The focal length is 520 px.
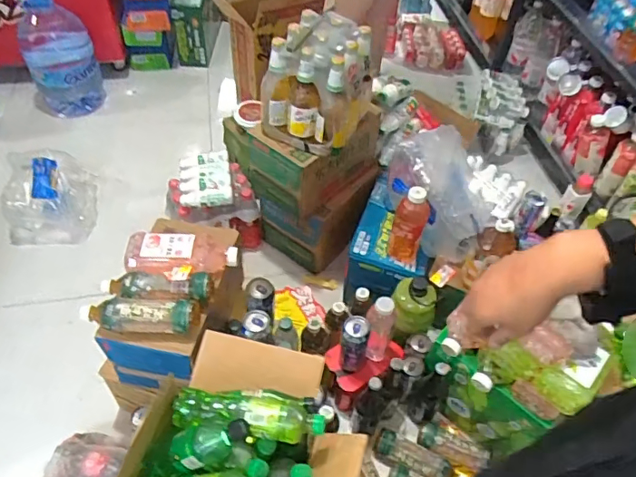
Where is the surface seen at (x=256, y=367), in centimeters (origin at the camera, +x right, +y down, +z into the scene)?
(-11.0, 23.0, 91.7)

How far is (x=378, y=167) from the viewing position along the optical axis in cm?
153.2

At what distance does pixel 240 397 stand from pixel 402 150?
2.254 feet

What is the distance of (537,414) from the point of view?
1.048 m

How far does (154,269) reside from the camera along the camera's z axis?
1016mm

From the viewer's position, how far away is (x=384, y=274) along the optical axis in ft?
4.400

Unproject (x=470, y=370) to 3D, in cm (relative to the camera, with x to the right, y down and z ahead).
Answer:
(32.3, 28.0, 109.4)

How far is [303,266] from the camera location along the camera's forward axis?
1579mm

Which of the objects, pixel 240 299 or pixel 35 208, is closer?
pixel 240 299

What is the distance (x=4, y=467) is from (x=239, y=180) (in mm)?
925

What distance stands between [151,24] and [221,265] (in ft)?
4.310

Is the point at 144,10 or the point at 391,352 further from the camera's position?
the point at 144,10

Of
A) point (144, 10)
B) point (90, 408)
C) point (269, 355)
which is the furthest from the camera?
point (144, 10)

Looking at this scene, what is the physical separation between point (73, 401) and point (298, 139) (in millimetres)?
907

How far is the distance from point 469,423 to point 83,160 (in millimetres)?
1474

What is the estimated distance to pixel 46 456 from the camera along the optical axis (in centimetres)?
128.8

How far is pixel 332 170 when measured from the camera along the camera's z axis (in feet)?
4.458

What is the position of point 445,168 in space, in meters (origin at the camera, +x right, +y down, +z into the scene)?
(0.300, -0.166, 1.218)

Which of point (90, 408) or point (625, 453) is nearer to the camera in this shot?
point (625, 453)

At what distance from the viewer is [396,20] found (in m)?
2.308

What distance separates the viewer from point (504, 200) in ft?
4.651

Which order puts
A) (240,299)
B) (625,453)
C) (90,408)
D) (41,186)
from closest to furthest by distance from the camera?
(625,453) → (240,299) → (90,408) → (41,186)

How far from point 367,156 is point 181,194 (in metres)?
0.527
